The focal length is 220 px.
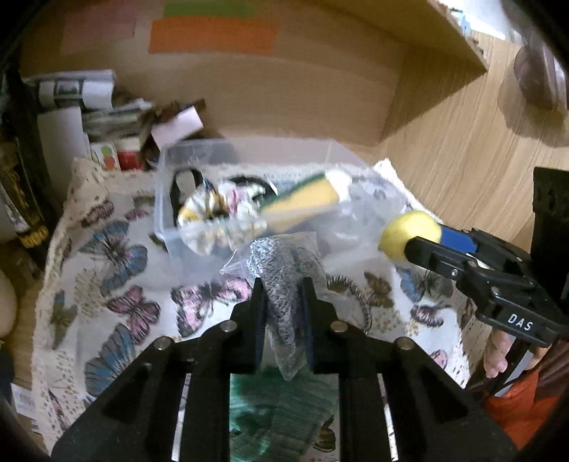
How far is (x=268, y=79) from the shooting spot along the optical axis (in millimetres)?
316

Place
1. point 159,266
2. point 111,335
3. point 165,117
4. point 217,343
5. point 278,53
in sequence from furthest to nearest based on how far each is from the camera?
point 278,53 > point 165,117 > point 159,266 > point 111,335 > point 217,343

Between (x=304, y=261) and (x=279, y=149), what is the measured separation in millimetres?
222

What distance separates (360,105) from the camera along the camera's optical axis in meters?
0.412

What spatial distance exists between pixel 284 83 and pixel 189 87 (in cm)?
16.8

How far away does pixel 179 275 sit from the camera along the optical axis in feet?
0.540

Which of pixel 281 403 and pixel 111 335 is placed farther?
pixel 111 335

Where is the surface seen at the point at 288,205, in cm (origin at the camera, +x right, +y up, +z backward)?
(0.4, 2.0, -18.3)

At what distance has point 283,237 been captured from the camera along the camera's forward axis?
0.459ft

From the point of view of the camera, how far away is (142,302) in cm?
15.1

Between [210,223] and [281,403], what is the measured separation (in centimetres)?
12.4

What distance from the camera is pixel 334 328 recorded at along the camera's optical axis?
2.98 inches

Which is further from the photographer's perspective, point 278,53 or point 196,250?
point 278,53

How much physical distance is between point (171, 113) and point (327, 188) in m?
0.231

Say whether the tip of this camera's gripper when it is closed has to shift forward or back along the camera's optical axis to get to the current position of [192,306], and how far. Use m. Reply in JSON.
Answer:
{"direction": "forward", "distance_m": 0.032}

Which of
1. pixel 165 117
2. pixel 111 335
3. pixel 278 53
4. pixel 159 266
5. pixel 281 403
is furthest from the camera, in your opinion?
pixel 278 53

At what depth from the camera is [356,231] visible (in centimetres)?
23.5

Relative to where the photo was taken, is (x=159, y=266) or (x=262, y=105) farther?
(x=262, y=105)

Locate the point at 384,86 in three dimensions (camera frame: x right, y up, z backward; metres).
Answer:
(0.232, 0.332, -0.390)

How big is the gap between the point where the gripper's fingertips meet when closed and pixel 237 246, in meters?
0.056

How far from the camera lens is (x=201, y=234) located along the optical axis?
0.141 meters

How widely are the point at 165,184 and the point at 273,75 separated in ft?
0.927

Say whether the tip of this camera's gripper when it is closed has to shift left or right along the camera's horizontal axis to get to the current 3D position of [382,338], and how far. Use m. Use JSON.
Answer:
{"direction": "right", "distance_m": 0.091}

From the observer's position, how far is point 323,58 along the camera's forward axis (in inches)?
12.31

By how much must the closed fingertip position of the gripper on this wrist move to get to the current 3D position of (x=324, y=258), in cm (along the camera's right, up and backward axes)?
(4.4, 0.4, -10.2)

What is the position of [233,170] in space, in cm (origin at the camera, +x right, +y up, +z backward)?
(-7.5, 8.7, -31.1)

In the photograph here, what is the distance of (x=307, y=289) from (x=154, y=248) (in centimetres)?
17.2
